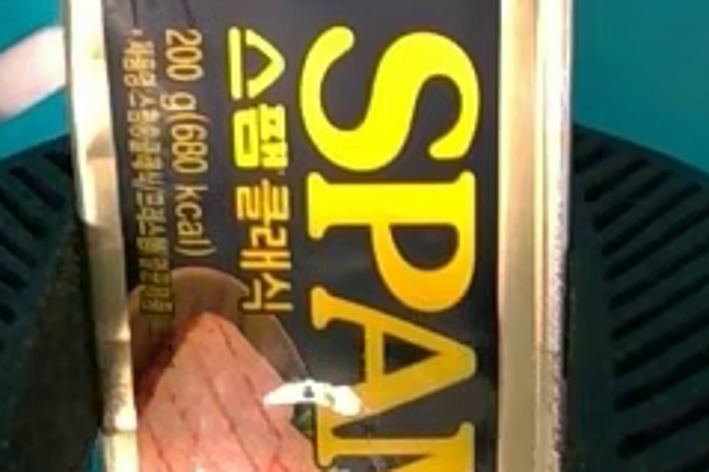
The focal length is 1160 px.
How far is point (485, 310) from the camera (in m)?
0.113
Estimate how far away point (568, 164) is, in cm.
11.2
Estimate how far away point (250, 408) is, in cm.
11.7
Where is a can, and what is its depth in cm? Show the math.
Position in the image: (315, 13)
Edges: (84, 222), (565, 222)
Apparent size = 565 − 84 = 481 px
True size ≈ 4.7 cm
Depth = focal length × true size ÷ apparent size = 1160 × 4.7 ÷ 481 = 11.3 cm
